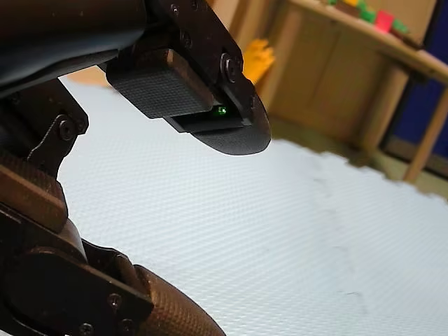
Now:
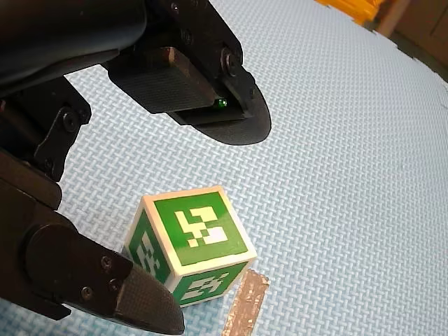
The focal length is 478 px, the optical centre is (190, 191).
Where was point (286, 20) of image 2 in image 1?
[148, 130]
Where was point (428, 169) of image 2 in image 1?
[309, 235]
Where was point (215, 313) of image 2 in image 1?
out of view
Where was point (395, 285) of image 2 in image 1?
out of view
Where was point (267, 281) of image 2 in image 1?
out of view
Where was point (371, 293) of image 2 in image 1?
out of view
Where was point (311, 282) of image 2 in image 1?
out of view
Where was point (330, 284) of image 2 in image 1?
out of view
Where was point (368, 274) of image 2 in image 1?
out of view
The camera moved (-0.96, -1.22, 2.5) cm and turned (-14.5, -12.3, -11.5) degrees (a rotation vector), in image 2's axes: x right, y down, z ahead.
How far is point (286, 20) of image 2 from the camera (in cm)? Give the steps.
Match in image 1: (148, 130)
Lens distortion: too large to triangulate
Estimated depth ~ 40.3 cm
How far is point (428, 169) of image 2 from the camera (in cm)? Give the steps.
Match in image 1: (309, 235)
Lens distortion: too large to triangulate
Estimated depth ~ 31.6 cm
